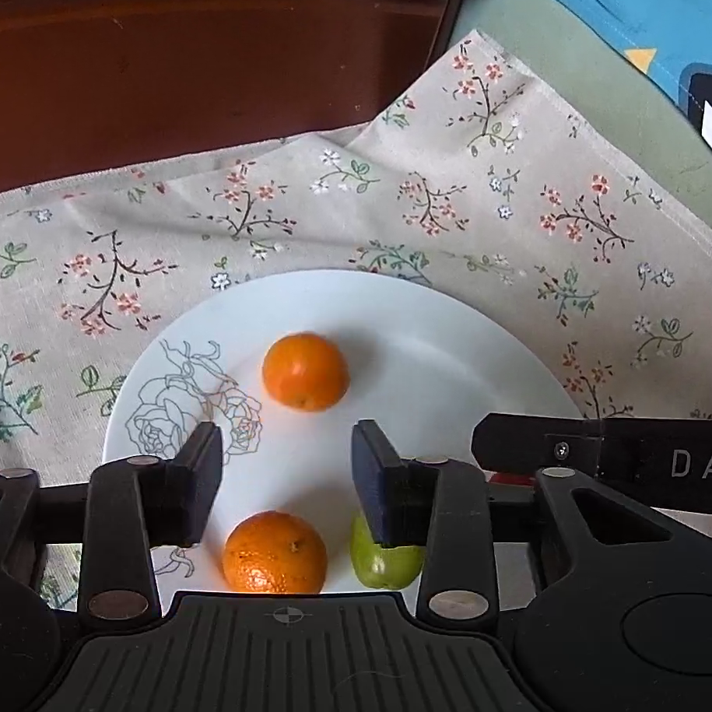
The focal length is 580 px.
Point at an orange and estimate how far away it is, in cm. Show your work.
Pixel: (305, 371)
Edge pixels: (261, 372), (348, 372)
Size in pixels = 348 − 261 = 87 px
Real size ≈ 3.5 cm
Depth = focal length × real size ÷ size in pixels = 580 × 3.5 ÷ 87 = 23.3 cm
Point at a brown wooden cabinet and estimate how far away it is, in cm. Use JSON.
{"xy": [56, 54], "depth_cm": 23.5}
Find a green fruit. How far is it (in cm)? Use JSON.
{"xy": [379, 564], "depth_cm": 17.5}
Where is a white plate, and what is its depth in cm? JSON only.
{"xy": [445, 334], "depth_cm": 27.0}
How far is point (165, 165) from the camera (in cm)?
31.5
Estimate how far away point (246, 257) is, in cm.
27.9
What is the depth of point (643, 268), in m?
0.285
